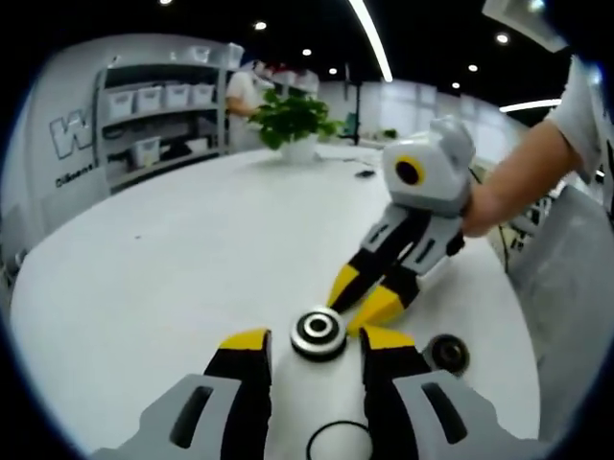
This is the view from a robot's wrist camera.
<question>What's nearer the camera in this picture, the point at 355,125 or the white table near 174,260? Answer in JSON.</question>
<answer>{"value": "white table near 174,260"}</answer>
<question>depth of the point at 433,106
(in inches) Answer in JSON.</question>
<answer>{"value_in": 142.4}</answer>
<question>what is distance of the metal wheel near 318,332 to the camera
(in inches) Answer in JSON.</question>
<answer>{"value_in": 5.3}</answer>
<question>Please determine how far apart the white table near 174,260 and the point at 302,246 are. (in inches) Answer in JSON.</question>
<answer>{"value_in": 6.9}</answer>
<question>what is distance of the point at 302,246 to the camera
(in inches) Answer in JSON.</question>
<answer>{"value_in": 10.3}</answer>
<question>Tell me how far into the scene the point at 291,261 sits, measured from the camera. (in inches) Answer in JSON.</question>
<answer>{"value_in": 9.3}</answer>
